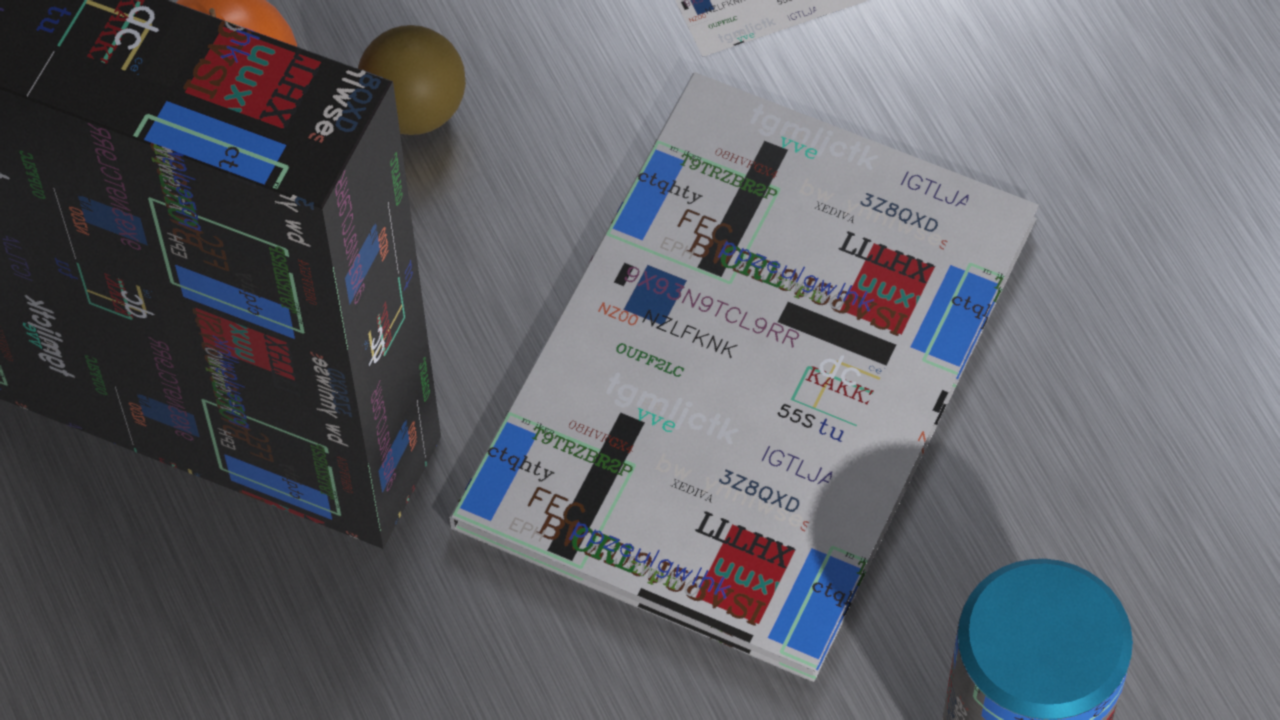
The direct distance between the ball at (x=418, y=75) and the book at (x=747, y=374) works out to 0.2 metres.
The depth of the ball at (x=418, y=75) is 1.5 metres.
